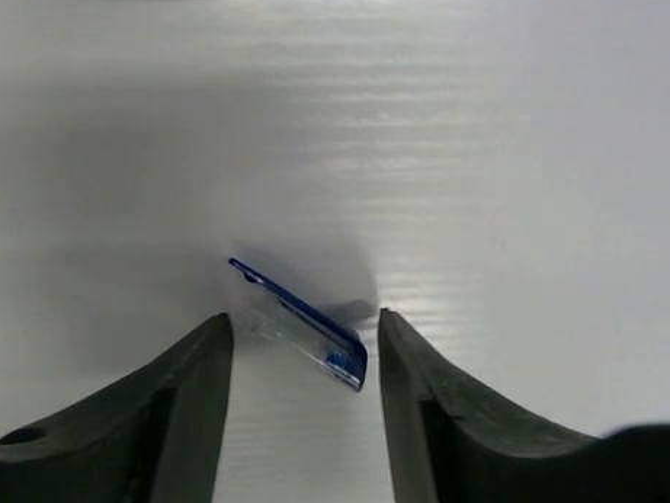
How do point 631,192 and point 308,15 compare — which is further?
point 631,192

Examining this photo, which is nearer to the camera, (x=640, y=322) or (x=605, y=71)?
(x=605, y=71)

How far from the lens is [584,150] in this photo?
0.523 feet

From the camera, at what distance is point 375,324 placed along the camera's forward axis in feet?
0.536

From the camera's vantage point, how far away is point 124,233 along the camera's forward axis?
0.463 ft

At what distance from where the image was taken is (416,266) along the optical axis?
0.160 m

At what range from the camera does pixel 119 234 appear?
0.141 meters

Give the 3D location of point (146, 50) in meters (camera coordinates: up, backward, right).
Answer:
(0.046, -0.129, -0.043)

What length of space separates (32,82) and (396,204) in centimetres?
9.2

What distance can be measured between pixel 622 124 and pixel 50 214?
152 mm

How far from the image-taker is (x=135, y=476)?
0.074 m

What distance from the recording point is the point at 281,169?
0.472ft

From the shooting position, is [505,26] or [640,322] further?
[640,322]

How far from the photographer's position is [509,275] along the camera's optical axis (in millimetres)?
167

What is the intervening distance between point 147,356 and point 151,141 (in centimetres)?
5.8

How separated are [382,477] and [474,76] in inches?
4.87

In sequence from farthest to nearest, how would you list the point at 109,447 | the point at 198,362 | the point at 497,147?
1. the point at 497,147
2. the point at 198,362
3. the point at 109,447

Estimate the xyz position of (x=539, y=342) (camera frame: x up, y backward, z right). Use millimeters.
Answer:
(-28, -178, 63)

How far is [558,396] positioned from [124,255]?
0.140 metres

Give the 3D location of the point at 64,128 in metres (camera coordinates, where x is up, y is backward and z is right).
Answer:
(0.028, -0.131, -0.062)

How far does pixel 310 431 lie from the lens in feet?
0.561

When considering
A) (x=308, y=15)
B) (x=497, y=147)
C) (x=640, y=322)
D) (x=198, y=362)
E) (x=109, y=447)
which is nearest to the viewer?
(x=109, y=447)

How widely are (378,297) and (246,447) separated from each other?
0.059 meters
